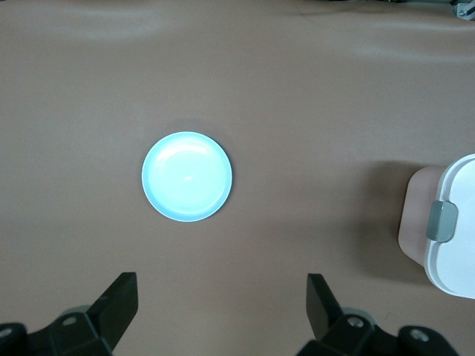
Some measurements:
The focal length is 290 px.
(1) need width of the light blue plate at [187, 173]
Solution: About 7.3 in.
